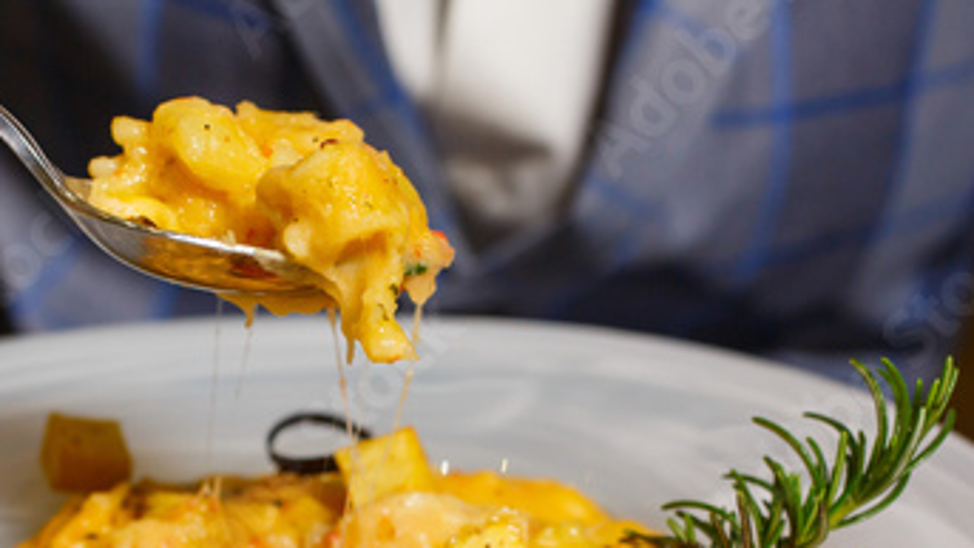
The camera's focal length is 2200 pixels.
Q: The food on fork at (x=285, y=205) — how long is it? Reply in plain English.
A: 6.9 cm end to end.
